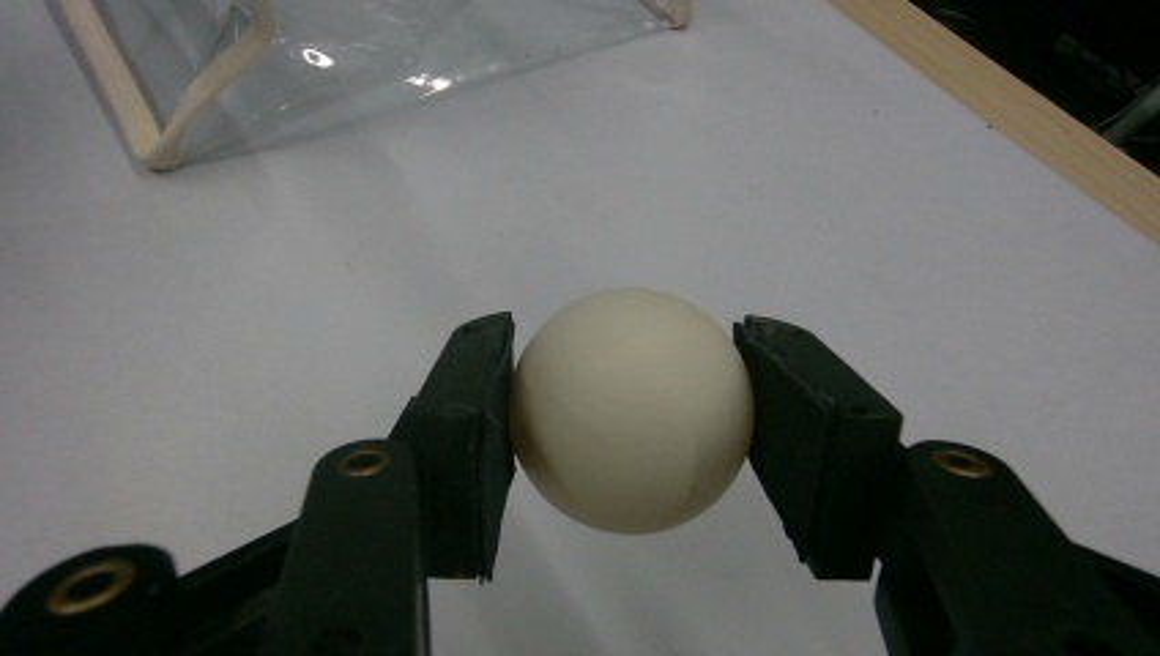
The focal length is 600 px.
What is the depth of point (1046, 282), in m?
0.235
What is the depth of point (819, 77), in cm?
28.9
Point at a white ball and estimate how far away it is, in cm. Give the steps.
Location: (630, 386)
Edge pixels: (631, 291), (631, 531)
Apparent span = 531 - 291 = 240 px
Physical span ≈ 3.4 cm
Distance from the camera = focal length × physical span / apparent span = 600 × 3.4 / 240 = 8.5 cm
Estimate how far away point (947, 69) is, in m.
0.342
